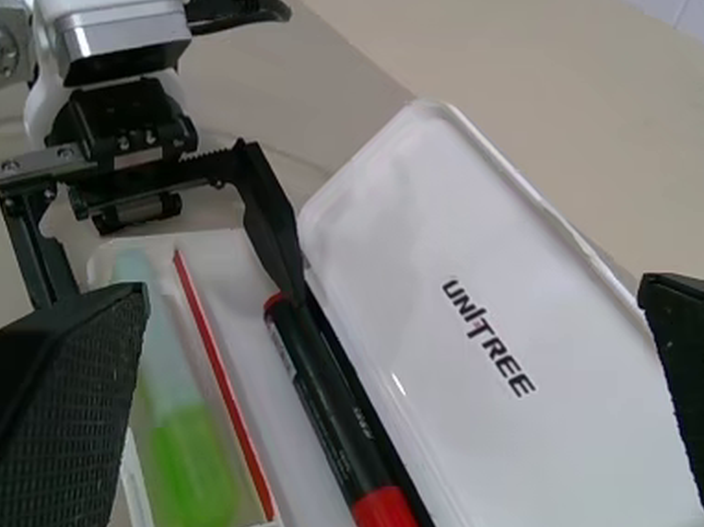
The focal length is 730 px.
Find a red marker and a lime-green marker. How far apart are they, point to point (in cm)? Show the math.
Red marker: at (387, 526), depth ~ 23.3 cm
Lime-green marker: at (190, 461), depth ~ 23.5 cm
Offset across the image ~ 6.7 cm
Depth offset = 23.5 - 23.3 = 0.2 cm
Straight-line distance = sqrt(offset across the image**2 + depth offset**2) = sqrt(6.7**2 + 0.2**2) = 6.7 cm
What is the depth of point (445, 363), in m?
0.267
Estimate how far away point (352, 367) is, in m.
0.279
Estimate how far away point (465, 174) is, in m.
0.290
